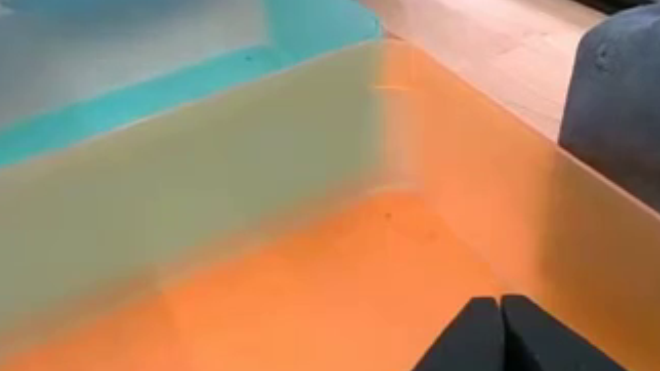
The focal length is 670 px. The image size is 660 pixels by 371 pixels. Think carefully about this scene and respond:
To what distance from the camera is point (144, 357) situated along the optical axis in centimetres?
24.5

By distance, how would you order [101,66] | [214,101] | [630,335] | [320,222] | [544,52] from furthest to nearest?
[101,66]
[544,52]
[320,222]
[214,101]
[630,335]

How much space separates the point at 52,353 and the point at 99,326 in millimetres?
18

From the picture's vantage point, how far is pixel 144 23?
408 millimetres

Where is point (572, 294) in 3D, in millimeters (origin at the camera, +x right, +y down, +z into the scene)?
(81, 36, 210)

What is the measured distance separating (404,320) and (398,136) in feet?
0.278

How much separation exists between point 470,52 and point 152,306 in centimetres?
22.5

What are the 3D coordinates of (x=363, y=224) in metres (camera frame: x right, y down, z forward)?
(0.015, 0.017, 0.281)

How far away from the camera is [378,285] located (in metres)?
0.250

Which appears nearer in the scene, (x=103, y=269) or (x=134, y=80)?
(x=103, y=269)

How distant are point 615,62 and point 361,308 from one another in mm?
122

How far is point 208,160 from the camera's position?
26.1 centimetres

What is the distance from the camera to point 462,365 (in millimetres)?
75

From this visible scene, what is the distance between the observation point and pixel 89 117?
40.7cm

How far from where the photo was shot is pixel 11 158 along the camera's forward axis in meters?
0.389

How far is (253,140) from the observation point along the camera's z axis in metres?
0.263

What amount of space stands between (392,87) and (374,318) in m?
0.092

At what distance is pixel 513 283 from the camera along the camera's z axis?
0.236 meters

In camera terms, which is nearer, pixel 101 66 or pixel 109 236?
pixel 109 236

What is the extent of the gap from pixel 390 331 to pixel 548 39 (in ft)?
0.746

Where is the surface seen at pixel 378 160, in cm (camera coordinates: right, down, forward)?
(2.2, -1.1, 28.9)

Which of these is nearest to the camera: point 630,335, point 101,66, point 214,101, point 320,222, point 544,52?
point 630,335

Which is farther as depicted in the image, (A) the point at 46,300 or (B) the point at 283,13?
(B) the point at 283,13
